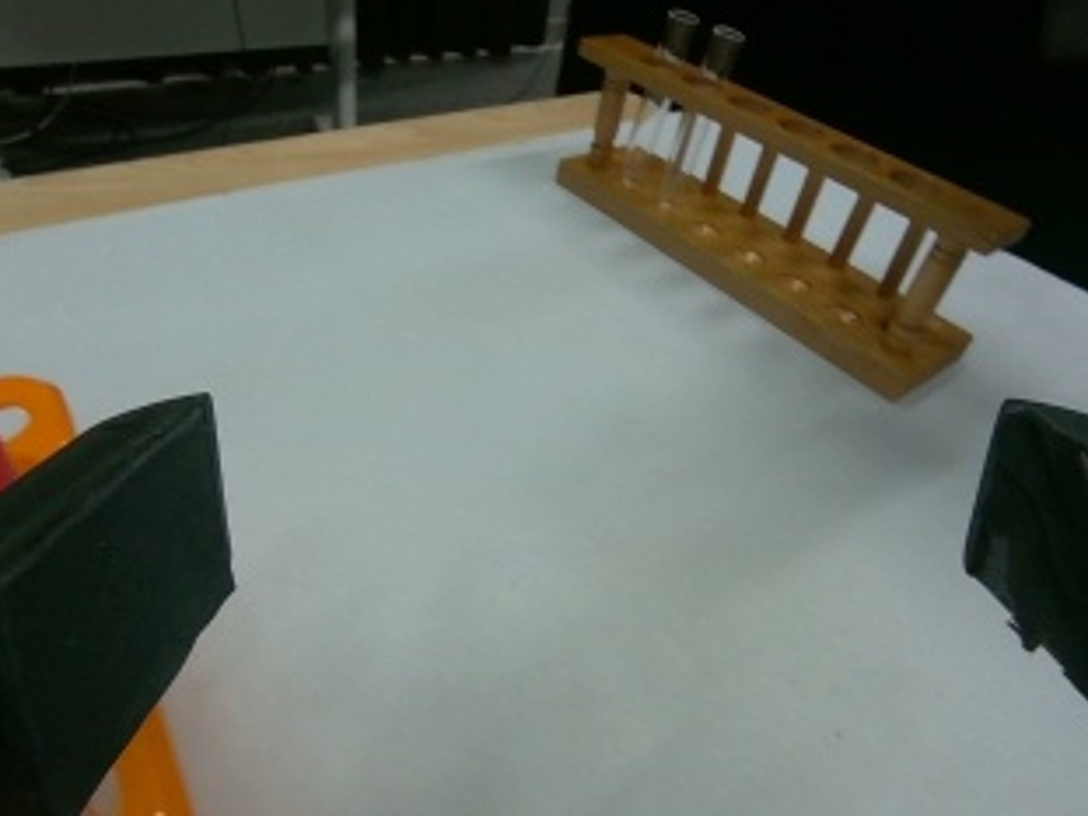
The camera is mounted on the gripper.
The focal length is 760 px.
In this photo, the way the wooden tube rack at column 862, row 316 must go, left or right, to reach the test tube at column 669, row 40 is left.
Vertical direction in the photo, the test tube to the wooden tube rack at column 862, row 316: down.
